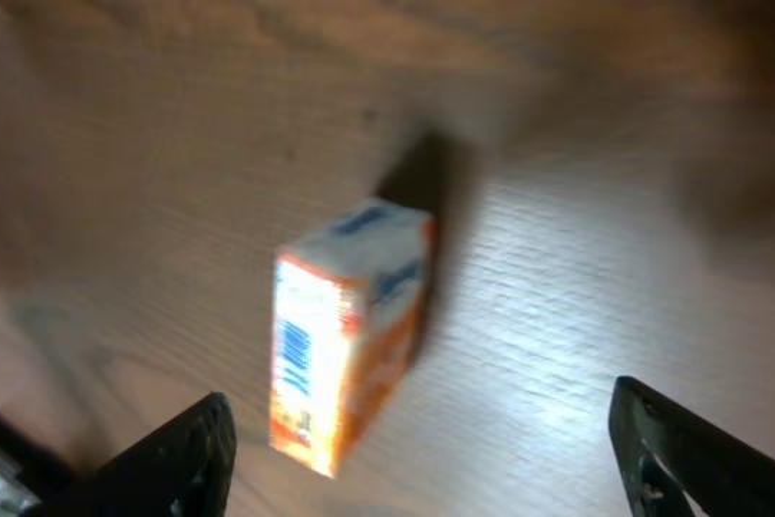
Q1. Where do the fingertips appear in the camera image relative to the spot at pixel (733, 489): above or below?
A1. above

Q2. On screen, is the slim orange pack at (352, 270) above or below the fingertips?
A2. above

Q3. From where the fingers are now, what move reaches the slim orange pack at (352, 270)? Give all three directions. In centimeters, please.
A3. 1.4 centimetres left; 2.0 centimetres up; 3.1 centimetres forward

